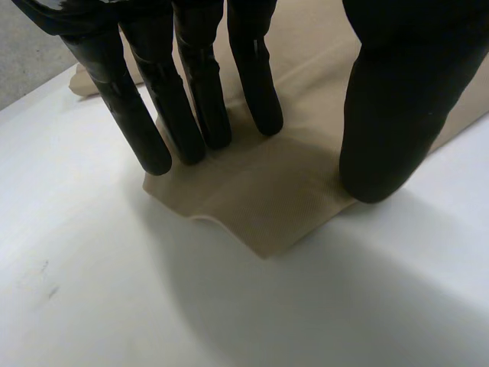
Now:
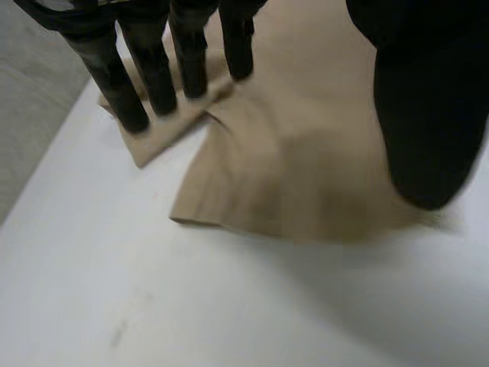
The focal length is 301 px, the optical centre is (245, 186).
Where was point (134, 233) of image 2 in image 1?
[100, 171]
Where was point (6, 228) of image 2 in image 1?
out of view
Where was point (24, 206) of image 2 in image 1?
[13, 110]
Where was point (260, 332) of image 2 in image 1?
out of view
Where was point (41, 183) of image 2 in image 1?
[45, 92]
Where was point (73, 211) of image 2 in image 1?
[52, 125]
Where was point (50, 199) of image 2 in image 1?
[39, 108]
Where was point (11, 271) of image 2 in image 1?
out of view
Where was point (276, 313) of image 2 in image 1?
out of view
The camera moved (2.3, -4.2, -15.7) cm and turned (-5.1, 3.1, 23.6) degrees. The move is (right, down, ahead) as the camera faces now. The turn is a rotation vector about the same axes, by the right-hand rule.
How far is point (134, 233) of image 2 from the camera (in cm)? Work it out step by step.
Same point in image 1: (100, 171)
Lens distortion: small
With the camera's turn undone = (100, 171) rotated by (5.1, -3.1, -23.6) degrees = (81, 209)
Parallax in x = 81 - 134 = -53 px
Pixels from centre = 81 - 245 = -164 px
Depth = (focal length × move right - pixels from centre × move ahead) / parallax = (301 × 2.3 - (-164) × (-15.7)) / (-53) = (692.3 - 2574.8) / (-53) = -1882.5 / (-53) = 35.5 cm
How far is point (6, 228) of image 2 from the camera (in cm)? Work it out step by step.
Same point in image 1: out of view, so can't triangulate
Depth ≈ 65.0 cm
